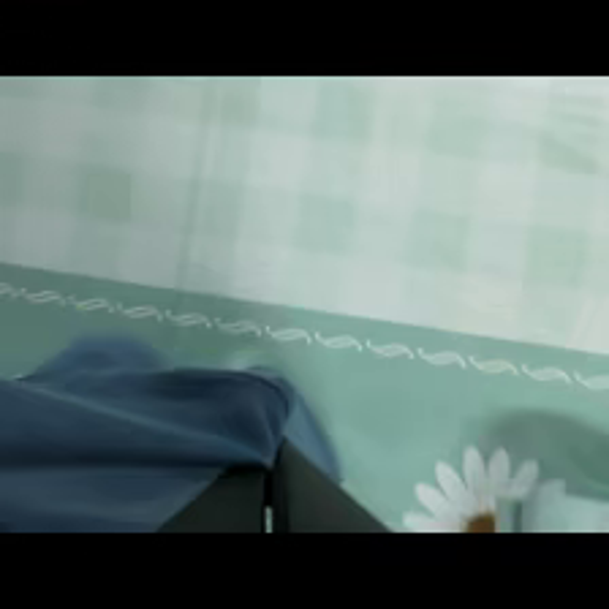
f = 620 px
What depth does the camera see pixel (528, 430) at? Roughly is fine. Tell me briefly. The camera is 43 cm from pixel (528, 430).
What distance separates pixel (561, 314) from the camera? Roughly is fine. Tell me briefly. 43 cm from the camera.
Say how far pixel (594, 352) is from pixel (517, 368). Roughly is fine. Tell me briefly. Roughly 5 cm.
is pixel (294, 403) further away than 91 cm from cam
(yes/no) No
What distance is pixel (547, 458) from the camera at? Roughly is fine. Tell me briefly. The camera is 43 cm from pixel (547, 458).
